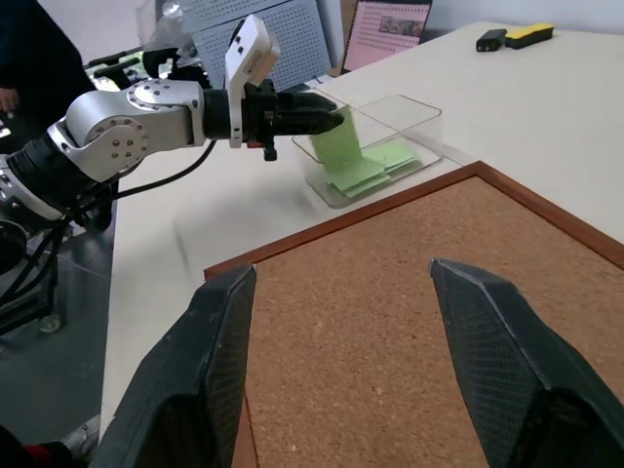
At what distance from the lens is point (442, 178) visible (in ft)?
1.218

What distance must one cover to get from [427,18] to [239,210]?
731 mm

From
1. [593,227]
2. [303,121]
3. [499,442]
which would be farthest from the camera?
[303,121]

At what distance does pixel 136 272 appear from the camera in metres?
0.396

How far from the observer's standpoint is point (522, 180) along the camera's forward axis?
0.356 meters

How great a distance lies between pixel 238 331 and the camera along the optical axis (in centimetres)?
7.9

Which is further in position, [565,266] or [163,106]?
[163,106]

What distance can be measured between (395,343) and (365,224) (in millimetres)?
129

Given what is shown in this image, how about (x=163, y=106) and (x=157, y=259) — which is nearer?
(x=163, y=106)

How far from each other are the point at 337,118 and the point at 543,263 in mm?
227

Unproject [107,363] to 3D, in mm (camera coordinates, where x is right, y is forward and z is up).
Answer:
(-163, 312, -105)

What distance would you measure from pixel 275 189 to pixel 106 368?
251mm

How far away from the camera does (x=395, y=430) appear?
204 mm

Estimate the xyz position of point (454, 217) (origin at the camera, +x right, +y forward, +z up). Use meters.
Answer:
(0.124, 0.325, 0.014)

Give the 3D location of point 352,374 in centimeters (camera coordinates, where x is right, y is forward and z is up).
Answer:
(2.7, 23.5, -8.6)

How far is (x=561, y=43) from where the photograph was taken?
0.594 m

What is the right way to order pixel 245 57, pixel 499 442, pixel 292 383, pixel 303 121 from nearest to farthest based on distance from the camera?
pixel 499 442 → pixel 292 383 → pixel 245 57 → pixel 303 121

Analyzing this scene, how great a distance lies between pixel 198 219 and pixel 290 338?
0.755 feet

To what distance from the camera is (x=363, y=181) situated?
0.407 meters

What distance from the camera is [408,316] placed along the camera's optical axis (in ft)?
0.848

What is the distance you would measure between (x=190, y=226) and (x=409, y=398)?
311 millimetres

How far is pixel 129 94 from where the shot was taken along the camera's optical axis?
33.3cm

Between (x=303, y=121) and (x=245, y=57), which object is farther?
(x=303, y=121)
